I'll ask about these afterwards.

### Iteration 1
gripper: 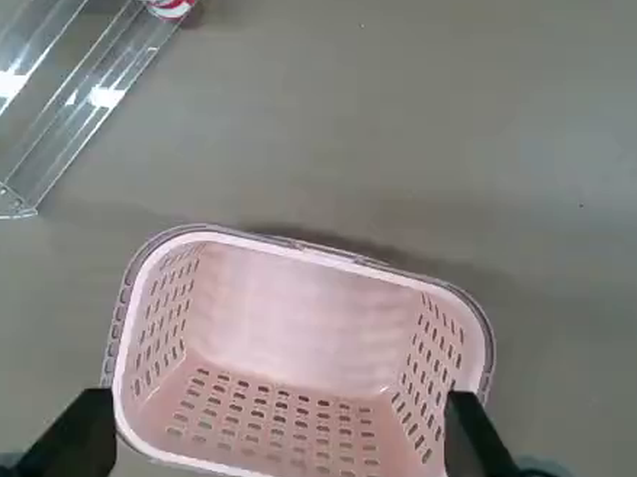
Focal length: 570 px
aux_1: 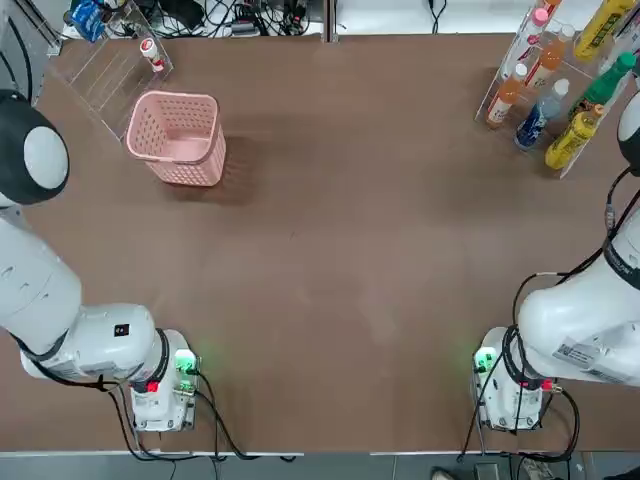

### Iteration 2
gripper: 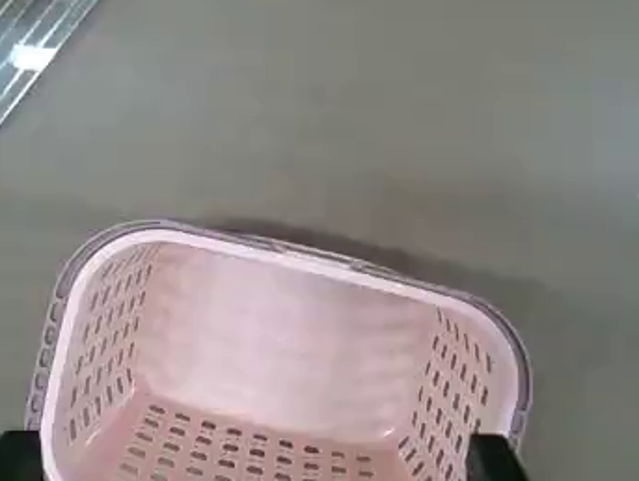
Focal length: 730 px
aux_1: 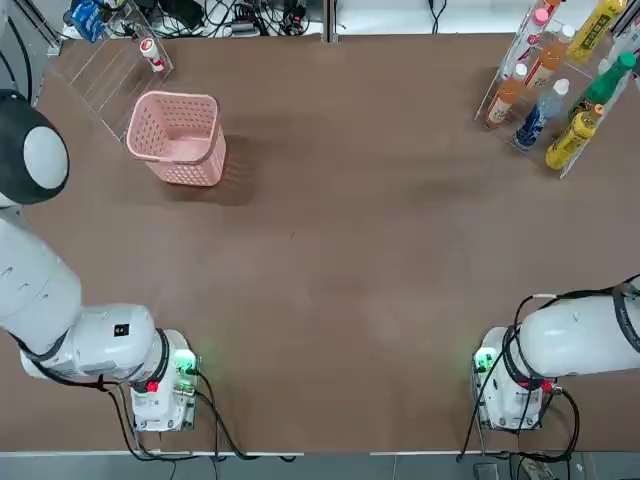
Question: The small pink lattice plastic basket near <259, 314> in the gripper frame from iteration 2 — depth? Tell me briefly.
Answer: Somewhere near 23.9 inches.

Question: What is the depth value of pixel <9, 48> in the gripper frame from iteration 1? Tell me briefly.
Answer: Approximately 22.6 inches.

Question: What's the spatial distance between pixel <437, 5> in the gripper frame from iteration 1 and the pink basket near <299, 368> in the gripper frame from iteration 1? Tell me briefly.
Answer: Just about 16.3 inches.

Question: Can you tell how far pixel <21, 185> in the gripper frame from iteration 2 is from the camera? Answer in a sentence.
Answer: The camera is 23.5 inches from pixel <21, 185> in the gripper frame from iteration 2.

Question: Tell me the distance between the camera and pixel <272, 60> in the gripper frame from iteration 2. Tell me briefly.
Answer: Depth: 23.2 inches.

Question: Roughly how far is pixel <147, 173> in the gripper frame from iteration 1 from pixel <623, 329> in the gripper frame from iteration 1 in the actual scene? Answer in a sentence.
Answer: The distance is about 21.6 inches.

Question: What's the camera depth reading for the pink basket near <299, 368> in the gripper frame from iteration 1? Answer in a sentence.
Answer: I'd say 24.3 inches.

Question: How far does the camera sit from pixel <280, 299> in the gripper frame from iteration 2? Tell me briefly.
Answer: Maybe 23.9 inches.

